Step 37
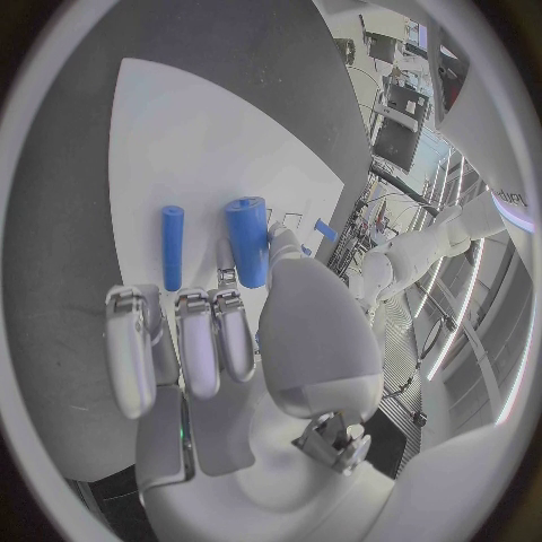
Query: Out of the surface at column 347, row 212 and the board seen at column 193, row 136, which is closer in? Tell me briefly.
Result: The board seen at column 193, row 136, I think.
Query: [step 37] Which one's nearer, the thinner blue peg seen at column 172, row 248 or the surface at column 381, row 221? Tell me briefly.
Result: The thinner blue peg seen at column 172, row 248 is nearer the lens.
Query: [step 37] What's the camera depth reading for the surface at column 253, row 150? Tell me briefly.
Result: Roughly 0.113 m.
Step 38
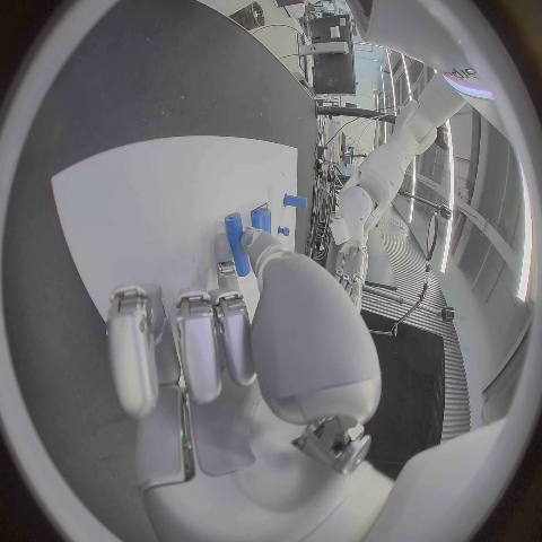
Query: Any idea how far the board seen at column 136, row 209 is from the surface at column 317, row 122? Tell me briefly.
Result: Just about 0.653 m.
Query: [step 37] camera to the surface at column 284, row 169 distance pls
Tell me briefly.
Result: Maybe 0.149 m.
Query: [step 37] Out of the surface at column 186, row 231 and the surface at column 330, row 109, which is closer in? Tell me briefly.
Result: The surface at column 186, row 231 is in front.
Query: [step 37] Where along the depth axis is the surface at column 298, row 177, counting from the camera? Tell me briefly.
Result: Roughly 0.174 m.
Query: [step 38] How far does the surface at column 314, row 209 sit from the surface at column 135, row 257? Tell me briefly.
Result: Roughly 0.635 m in a straight line.
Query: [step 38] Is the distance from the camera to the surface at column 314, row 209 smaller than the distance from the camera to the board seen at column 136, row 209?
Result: No.
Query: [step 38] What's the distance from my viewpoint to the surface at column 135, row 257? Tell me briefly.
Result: Approximately 0.078 m.
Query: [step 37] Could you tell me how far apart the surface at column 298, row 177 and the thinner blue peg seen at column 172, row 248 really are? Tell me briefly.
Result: It's about 0.156 m.
